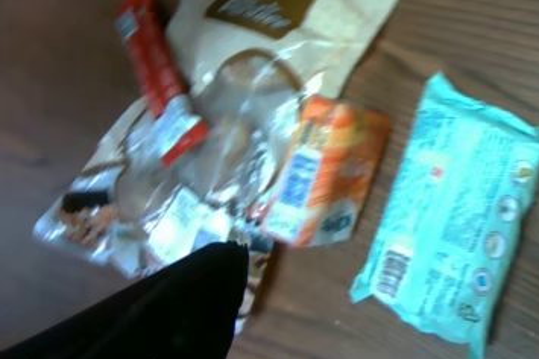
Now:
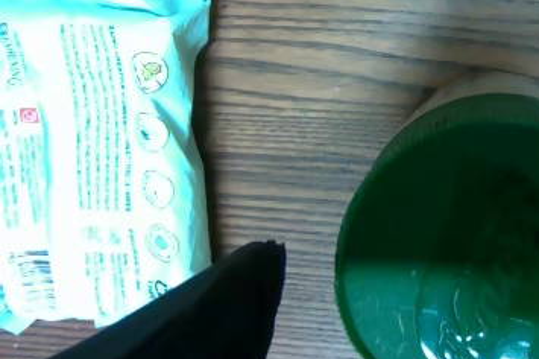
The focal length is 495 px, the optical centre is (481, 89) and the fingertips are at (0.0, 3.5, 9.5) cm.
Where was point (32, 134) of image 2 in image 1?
[435, 184]
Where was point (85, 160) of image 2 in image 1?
[458, 211]
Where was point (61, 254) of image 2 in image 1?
[415, 263]
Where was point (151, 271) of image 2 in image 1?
[466, 297]
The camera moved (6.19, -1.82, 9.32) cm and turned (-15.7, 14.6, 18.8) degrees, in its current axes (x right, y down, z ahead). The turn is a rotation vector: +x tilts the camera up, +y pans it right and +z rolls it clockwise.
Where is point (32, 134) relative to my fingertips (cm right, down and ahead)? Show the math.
Match in image 1: (435, 184)
Lens distortion: small
Corrected for the turn = (435, 184) rotated by (15.7, -14.6, -18.8) degrees = (318, 81)
Parallax in x = 318 - 32 = 286 px
Pixels from centre = 318 - 481 = -163 px
Depth = (focal length * move right - pixels from centre * move ahead) / parallax = (495 * 6.19 - (-163) * 9.32) / 286 = (3064.05 - (-1519.16)) / 286 = 4583.21 / 286 = 16.0 cm
Right of the camera: about -14.7 cm
Down from the camera: about 1.5 cm
Offset = (right, down, depth) - fingertips = (-14.7, 1.5, 16.0) - (0.0, 3.5, 9.5) = (-14.7, -2.0, 6.5) cm
Between the fingers? no
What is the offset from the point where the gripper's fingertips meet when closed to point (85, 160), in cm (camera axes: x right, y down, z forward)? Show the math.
Match in image 1: (458, 211)
Lens distortion: small
Corrected for the turn = (458, 211) rotated by (15.7, -14.6, -18.8) degrees = (351, 98)
Parallax in x = 351 - 85 = 266 px
Pixels from centre = 351 - 481 = -130 px
Depth = (focal length * move right - pixels from centre * move ahead) / parallax = (495 * 6.19 - (-130) * 9.32) / 266 = (3064.05 - (-1211.6)) / 266 = 4275.65 / 266 = 16.1 cm
Right of the camera: about -13.1 cm
Down from the camera: about 2.4 cm
Offset = (right, down, depth) - fingertips = (-13.1, 2.4, 16.1) - (0.0, 3.5, 9.5) = (-13.1, -1.1, 6.6) cm
Between the fingers? no
